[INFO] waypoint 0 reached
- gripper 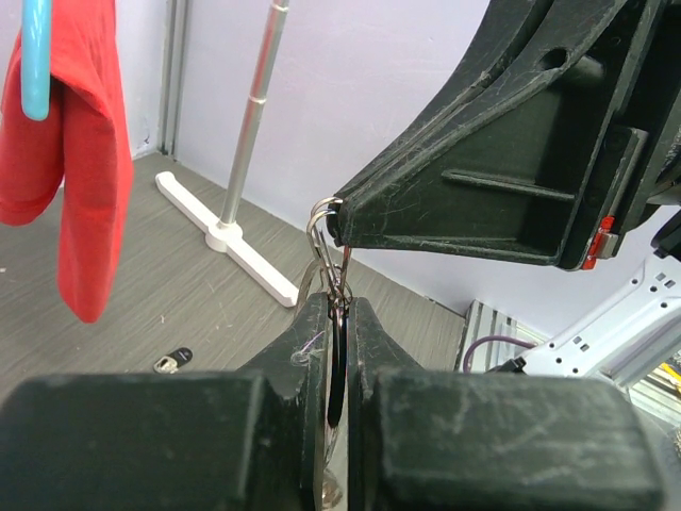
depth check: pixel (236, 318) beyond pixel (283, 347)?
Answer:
Yes.
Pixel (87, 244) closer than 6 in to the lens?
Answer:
No.
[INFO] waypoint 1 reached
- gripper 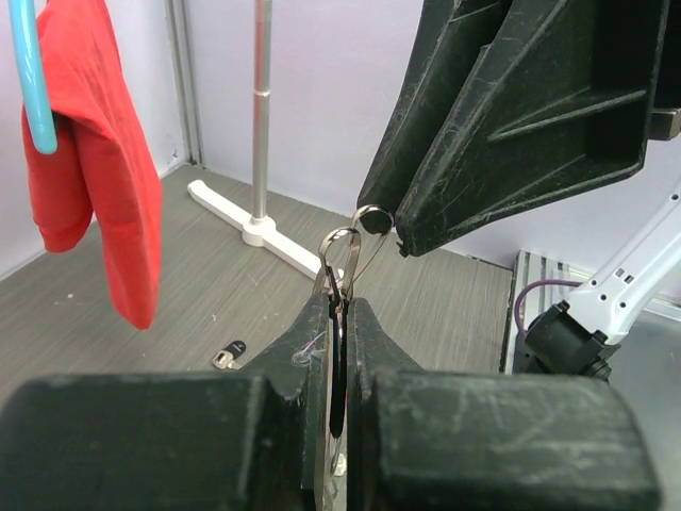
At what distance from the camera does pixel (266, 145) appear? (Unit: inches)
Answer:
Around 24.5 in.
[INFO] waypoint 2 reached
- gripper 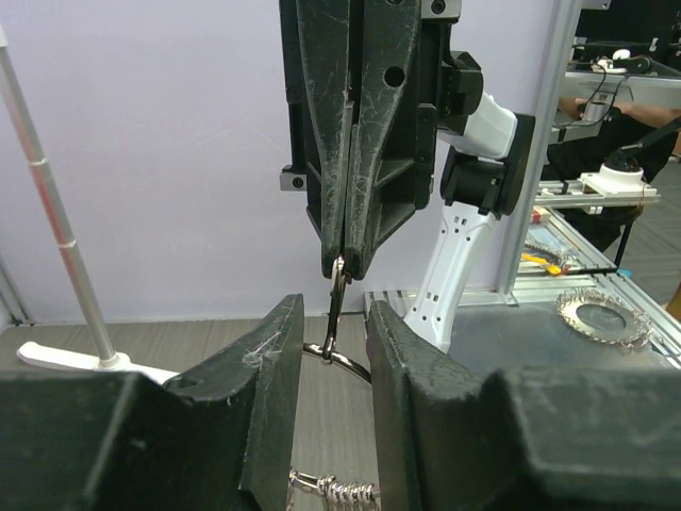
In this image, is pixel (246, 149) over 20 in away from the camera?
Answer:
Yes.
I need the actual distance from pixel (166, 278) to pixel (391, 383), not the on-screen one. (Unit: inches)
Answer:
Around 33.4 in.
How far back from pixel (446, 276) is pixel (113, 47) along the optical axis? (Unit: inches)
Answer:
Around 3.9 in.
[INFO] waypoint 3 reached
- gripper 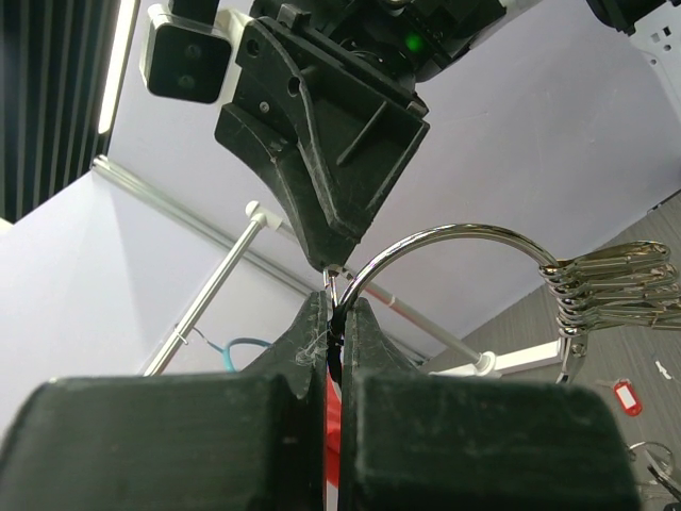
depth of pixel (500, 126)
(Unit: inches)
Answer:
Around 28.4 in.
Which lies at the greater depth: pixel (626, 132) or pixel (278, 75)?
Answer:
Pixel (626, 132).
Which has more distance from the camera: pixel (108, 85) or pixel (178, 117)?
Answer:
Pixel (108, 85).
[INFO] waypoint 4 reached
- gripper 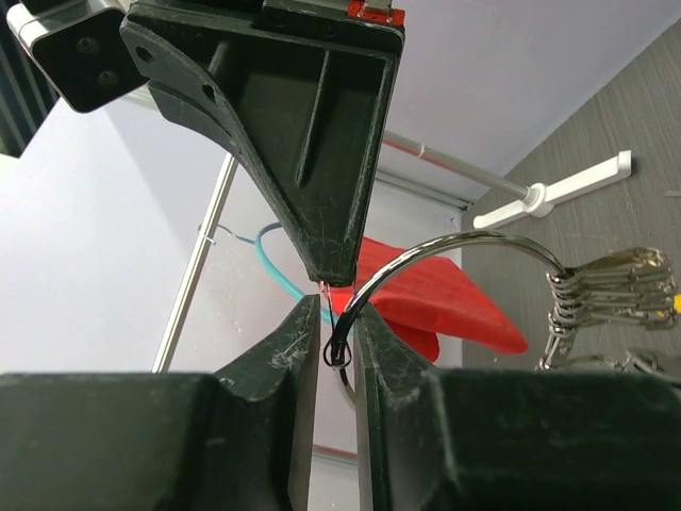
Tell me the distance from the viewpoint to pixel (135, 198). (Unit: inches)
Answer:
Around 31.8 in.
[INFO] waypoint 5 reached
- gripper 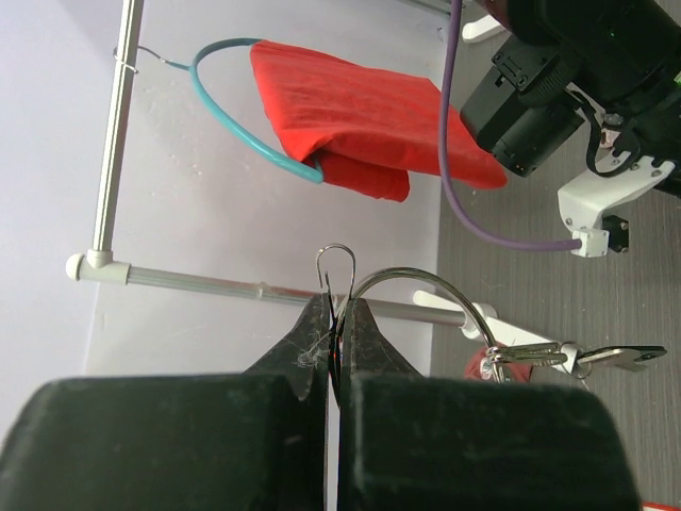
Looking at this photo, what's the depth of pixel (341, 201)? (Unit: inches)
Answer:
Around 31.0 in.
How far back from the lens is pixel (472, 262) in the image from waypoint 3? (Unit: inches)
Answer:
Around 35.9 in.
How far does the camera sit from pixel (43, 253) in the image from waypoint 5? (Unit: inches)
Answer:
Around 24.5 in.
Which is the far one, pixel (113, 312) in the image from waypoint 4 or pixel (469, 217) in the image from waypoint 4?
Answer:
Pixel (469, 217) in the image from waypoint 4.
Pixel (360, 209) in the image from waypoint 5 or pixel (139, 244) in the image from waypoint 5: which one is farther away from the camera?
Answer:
Pixel (360, 209) in the image from waypoint 5.
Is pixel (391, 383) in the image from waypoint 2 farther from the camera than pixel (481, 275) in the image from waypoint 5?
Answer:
No.
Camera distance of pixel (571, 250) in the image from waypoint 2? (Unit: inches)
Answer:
Around 40.2 in.
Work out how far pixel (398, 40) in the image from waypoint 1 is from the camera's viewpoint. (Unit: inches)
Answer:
Around 25.8 in.
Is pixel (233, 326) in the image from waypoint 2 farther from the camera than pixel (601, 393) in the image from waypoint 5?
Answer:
Yes.
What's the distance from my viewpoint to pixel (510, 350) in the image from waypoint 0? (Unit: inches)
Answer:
Around 28.7 in.
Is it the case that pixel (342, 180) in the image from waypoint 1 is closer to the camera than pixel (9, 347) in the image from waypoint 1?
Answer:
No.
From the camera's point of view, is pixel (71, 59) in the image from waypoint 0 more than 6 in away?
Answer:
Yes.
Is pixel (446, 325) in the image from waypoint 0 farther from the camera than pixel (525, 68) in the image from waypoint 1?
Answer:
Yes.
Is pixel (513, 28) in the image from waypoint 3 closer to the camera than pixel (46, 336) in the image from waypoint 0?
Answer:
No.
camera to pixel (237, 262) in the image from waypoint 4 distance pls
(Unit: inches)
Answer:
Around 32.6 in.
